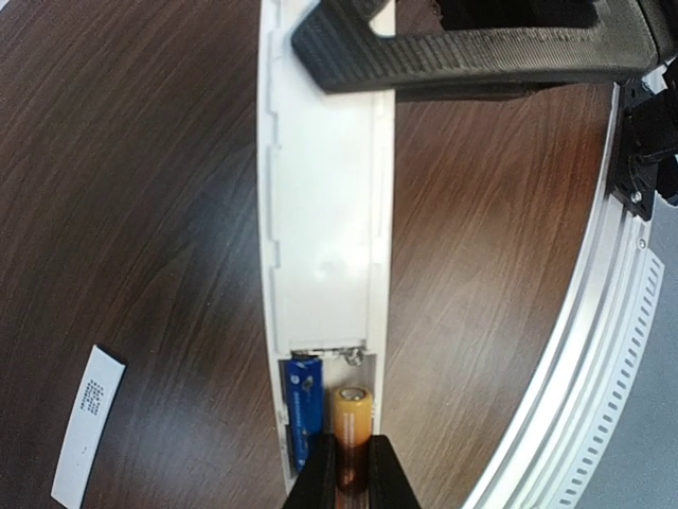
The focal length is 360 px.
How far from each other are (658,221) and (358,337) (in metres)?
0.398

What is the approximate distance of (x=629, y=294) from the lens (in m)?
0.269

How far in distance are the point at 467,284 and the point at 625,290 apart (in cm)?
17.9

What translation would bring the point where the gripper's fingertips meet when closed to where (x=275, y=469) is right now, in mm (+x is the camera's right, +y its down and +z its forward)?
(-51, 87, 122)

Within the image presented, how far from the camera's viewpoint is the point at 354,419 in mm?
85

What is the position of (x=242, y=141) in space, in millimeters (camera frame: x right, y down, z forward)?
(-75, -88, 236)

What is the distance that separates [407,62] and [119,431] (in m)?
0.276

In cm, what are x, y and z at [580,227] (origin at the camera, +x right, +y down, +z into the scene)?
(20.5, -3.3, 26.9)

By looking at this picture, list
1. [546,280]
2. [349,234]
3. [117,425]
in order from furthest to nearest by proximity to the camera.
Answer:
[546,280], [117,425], [349,234]

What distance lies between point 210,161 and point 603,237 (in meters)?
0.339

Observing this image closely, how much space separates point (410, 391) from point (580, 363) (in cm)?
15.7

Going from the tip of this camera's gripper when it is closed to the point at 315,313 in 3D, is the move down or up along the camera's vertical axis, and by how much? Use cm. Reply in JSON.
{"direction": "up", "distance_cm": 4.2}

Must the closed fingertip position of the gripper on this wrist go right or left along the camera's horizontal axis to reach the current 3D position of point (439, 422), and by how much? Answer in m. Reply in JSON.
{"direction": "right", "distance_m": 0.064}

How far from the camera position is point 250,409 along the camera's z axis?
0.715 ft

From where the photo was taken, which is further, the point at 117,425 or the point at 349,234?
the point at 117,425

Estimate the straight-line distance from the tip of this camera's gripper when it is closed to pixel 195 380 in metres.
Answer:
0.161

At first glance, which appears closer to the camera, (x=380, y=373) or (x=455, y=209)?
(x=380, y=373)

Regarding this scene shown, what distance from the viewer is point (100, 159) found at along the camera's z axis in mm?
220

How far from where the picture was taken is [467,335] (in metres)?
0.244

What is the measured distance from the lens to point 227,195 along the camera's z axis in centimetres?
23.1

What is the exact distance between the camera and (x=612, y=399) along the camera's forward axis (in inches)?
10.06

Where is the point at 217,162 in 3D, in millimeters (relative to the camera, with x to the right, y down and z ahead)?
(-91, -72, 232)

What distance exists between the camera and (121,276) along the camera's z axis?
0.215 metres

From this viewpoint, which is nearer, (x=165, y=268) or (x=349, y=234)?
(x=349, y=234)

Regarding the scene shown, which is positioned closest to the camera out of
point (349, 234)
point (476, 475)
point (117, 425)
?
point (349, 234)

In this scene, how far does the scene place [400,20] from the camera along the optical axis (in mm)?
266

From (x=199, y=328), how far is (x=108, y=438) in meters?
0.117
